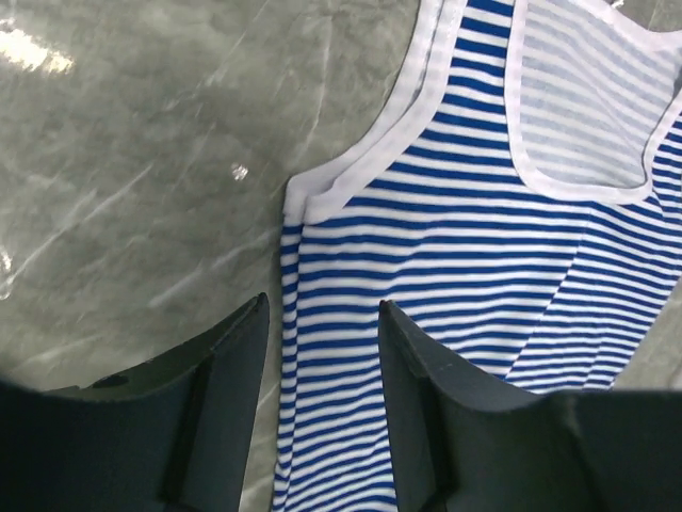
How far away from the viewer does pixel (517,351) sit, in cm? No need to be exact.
31 cm from the camera.
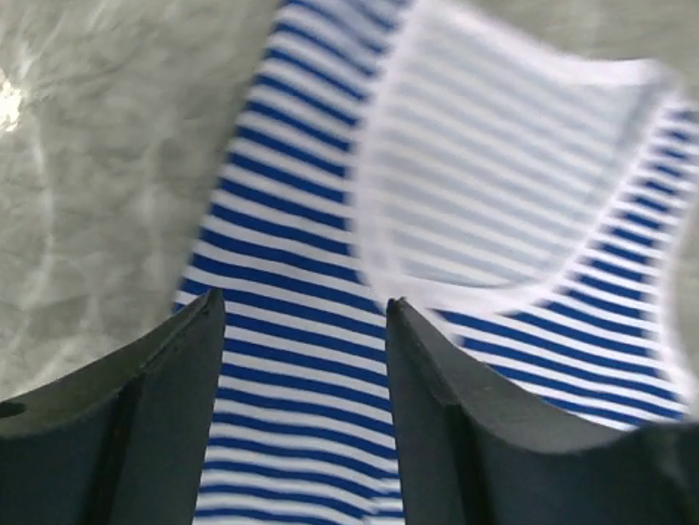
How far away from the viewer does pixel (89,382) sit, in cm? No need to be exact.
9 cm from the camera.
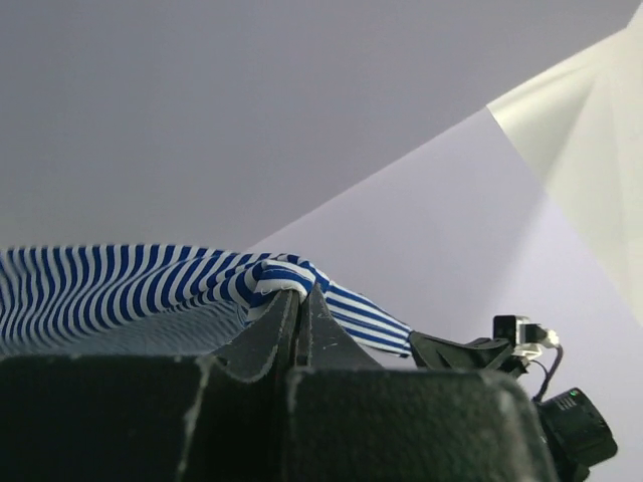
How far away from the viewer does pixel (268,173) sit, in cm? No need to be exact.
73 cm from the camera.
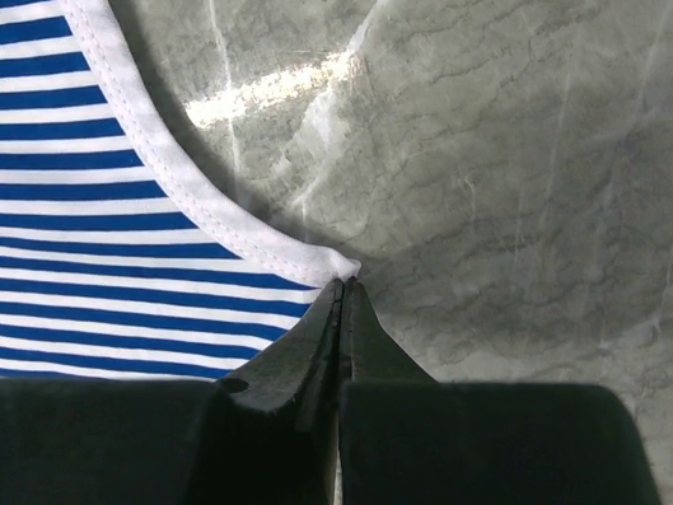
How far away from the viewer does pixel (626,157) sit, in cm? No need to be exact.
12 cm from the camera.
